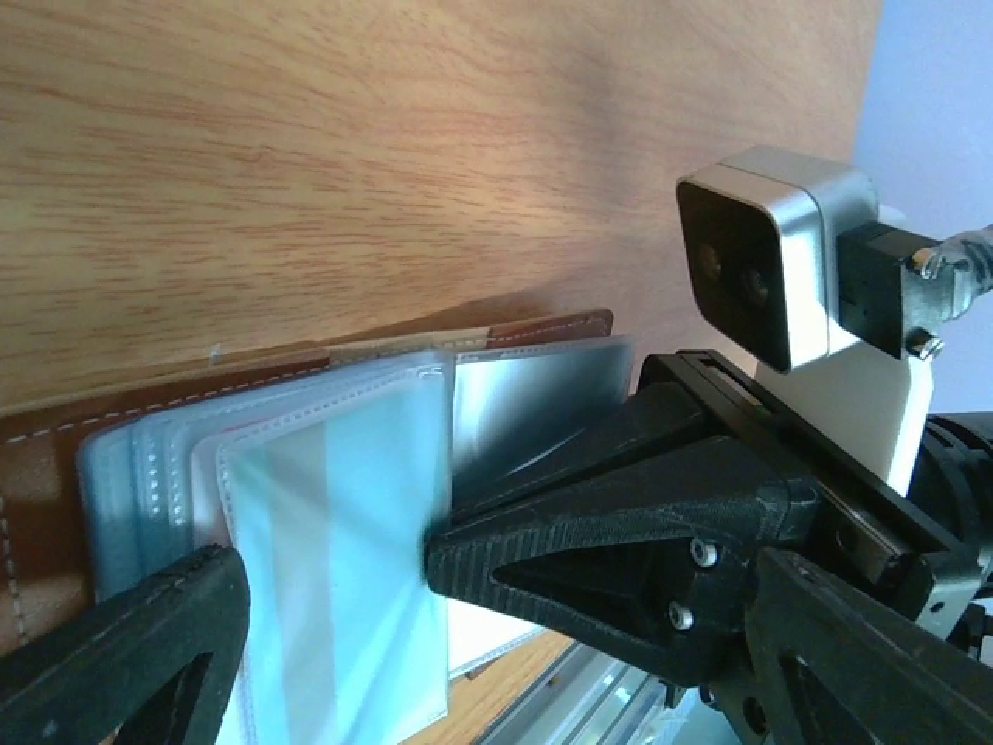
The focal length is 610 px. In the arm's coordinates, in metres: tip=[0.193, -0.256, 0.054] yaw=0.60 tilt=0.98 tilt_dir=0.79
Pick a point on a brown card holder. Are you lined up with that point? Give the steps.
Brown card holder: pixel (47, 589)
Going straight down, the gripper lands at: (337, 511)
Gap right in the image ≈ -0.044 m
Gap up in the image ≈ 0.005 m, after correcting for the viewing angle (in raw pixels, the point is below the landing spot)
Image right, in the arm's axes = (cos(yaw), sin(yaw)) = (cos(0.60), sin(0.60)) = (0.825, 0.565)
Image up, in the arm's axes = (-sin(yaw), cos(yaw)) = (-0.565, 0.825)
Move = gap right × image right + gap up × image up = -0.044 × (0.825, 0.565) + 0.005 × (-0.565, 0.825) = (-0.039, -0.021) m
New position = tip + move = (0.193, -0.256) + (-0.039, -0.021) = (0.154, -0.277) m
Length of the move = √((-0.039)² + (-0.021)²) = 0.044 m
Lined up (within 0.02 m)? 0.044 ≥ 0.02, so no
